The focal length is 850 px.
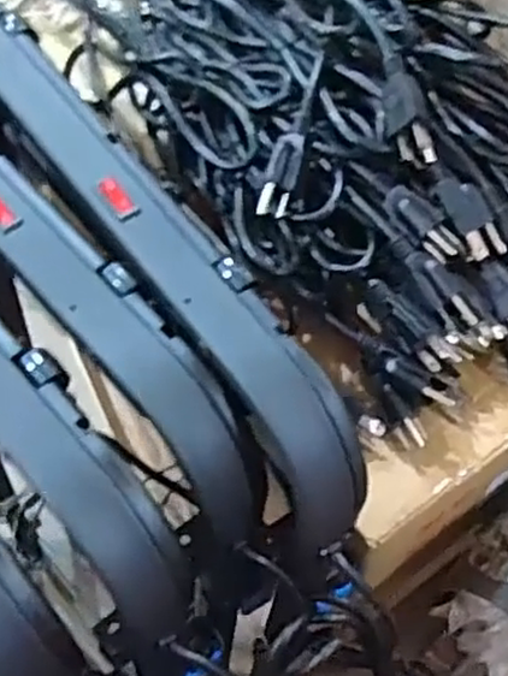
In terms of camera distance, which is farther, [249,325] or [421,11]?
[421,11]

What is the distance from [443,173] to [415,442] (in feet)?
0.543

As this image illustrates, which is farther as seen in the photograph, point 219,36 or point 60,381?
point 219,36

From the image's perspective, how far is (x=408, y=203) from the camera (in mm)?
523

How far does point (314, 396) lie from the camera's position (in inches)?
16.69

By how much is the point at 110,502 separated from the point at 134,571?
1.38 inches

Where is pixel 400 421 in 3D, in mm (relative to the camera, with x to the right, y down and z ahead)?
(91, 53, 530)

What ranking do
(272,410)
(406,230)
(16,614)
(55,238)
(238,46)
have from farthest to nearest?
(238,46) → (406,230) → (55,238) → (272,410) → (16,614)

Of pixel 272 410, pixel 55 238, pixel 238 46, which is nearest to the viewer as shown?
pixel 272 410

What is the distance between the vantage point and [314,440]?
1.375 feet

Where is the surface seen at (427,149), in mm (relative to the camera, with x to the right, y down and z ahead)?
(103, -110, 518)

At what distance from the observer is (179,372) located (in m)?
0.428

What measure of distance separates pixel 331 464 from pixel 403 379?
0.379ft

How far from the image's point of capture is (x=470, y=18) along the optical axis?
2.102 feet

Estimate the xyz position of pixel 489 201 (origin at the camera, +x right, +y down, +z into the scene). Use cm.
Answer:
(14.5, -8.3, 53.4)

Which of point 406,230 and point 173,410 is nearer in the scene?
point 173,410

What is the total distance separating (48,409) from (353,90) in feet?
0.961

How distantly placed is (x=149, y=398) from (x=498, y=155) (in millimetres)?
289

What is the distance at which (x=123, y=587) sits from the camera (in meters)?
0.388

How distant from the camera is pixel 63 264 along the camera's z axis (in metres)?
0.456

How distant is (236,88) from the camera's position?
568 mm

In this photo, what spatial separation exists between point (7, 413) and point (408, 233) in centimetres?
25.8

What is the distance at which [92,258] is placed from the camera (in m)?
0.462
